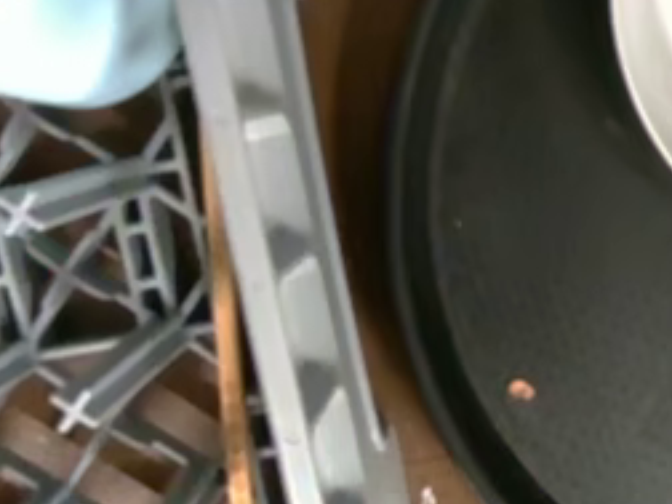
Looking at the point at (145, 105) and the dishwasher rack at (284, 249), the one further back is the point at (145, 105).
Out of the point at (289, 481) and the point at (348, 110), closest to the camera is the point at (289, 481).
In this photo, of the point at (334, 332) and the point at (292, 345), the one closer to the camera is the point at (292, 345).
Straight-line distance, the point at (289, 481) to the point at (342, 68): 14.2 cm.
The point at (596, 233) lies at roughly 29.2 cm from the camera.
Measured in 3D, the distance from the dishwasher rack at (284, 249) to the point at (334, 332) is 4.1 cm.
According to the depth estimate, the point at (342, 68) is 29.6 cm from the camera.
